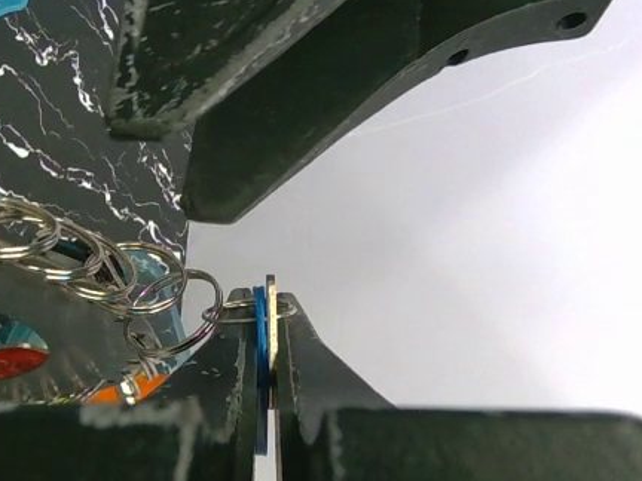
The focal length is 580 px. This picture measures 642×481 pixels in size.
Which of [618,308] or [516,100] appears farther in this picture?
[516,100]

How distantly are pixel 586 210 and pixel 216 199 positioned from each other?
2.115 ft

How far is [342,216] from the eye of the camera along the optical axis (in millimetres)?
766

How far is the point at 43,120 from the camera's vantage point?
1.737 ft

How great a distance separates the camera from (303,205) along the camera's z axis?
78.6cm

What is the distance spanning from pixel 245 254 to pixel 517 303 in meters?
0.345

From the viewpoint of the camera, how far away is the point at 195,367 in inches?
3.64

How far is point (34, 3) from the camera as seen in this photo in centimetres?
52.5

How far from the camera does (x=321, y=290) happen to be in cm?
74.4

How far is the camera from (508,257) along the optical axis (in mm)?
695

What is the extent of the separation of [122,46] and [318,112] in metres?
0.056

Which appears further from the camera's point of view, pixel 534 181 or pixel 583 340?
pixel 534 181

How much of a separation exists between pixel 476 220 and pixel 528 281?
93 millimetres

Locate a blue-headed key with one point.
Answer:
(262, 367)

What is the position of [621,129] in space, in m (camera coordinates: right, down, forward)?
(0.351, -0.130, 0.705)

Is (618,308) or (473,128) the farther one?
(473,128)

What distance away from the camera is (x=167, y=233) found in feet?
2.472

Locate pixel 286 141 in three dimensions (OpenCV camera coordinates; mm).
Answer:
(-8, -23, 136)
